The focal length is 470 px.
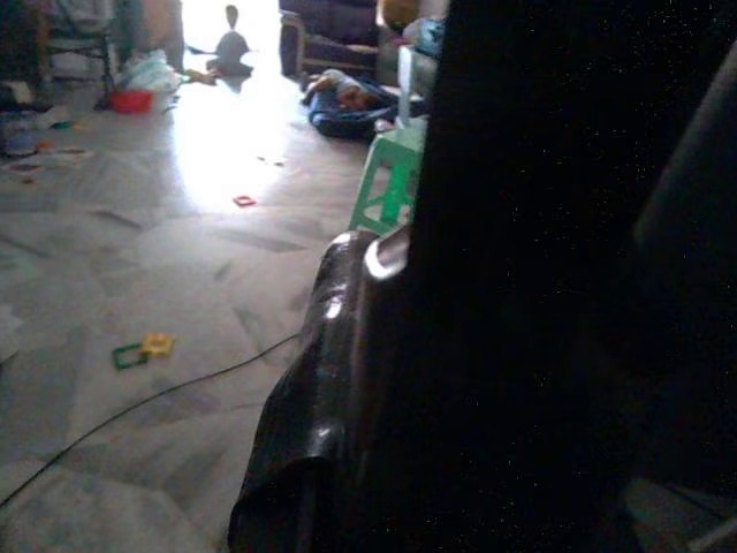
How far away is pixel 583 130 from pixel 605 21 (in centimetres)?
1.1

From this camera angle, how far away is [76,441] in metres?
0.949

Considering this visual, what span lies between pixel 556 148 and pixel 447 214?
15 mm

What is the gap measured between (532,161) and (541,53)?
0.45 inches

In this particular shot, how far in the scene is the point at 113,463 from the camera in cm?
92.8

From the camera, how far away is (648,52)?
48 millimetres

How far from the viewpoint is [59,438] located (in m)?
0.950

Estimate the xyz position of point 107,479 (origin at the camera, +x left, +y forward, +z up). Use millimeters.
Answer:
(509, 903, -397)

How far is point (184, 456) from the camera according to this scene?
0.962 m

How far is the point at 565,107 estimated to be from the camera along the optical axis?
0.171 ft

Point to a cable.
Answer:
(144, 401)

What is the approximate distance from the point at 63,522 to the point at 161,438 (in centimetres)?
20.8

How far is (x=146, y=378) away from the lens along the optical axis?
43.53 inches

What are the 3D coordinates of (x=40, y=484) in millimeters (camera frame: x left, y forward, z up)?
(619, 879, -395)

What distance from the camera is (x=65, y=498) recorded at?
0.866 meters
